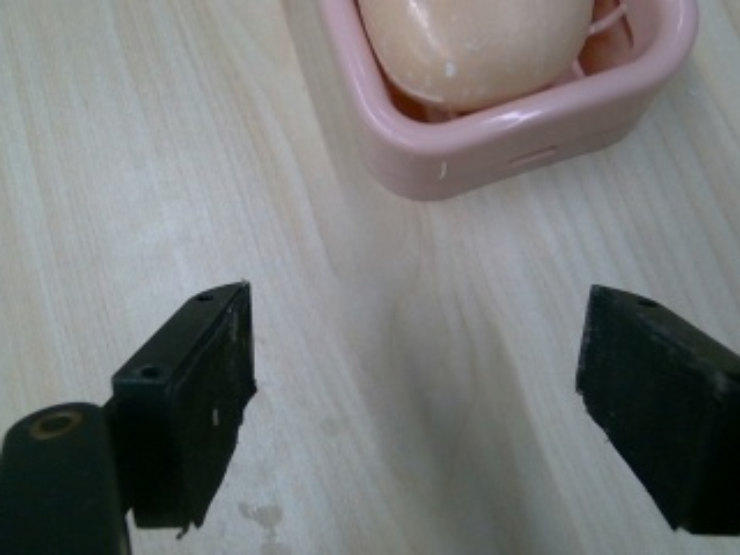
Any soap in view?
Answer: yes
How far does the spot at pixel <368, 408> lie from the point of view of this shot? Reply in plain English.
Answer: About 14.6 centimeters from the camera.
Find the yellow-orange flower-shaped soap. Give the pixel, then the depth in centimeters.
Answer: I'd need a view that shows the yellow-orange flower-shaped soap, and this one doesn't.
